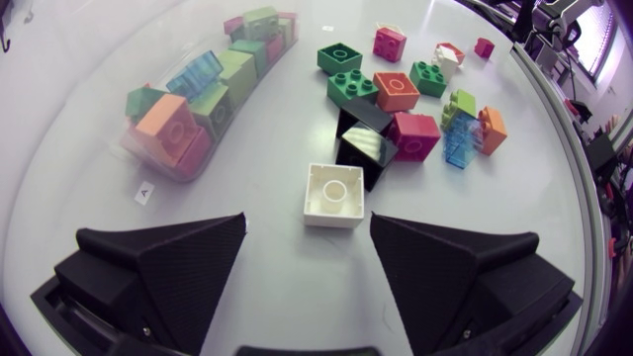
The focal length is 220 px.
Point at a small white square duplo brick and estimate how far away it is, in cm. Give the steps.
Pixel: (334, 191)
Endpoints: (332, 227), (336, 165)
Size in the image = √((336 - 332)² + (227 - 165)²) = 62 px
Real size ≈ 3.5 cm
Distance from the camera = focal length · real size / size in the image = 220 · 3.5 / 62 = 12.4 cm
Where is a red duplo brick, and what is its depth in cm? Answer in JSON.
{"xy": [390, 41], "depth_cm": 20.7}
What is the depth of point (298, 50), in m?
0.237
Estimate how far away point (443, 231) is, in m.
0.064
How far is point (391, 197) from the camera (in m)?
0.141
